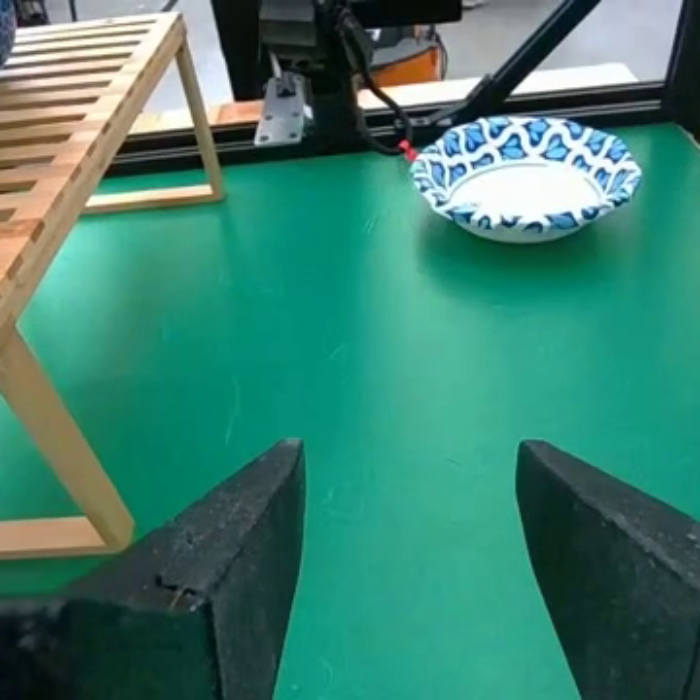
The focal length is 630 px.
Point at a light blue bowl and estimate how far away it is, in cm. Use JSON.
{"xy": [520, 175], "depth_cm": 58.4}
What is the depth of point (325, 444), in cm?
38.6
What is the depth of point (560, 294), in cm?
46.5
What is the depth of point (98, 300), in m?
0.519
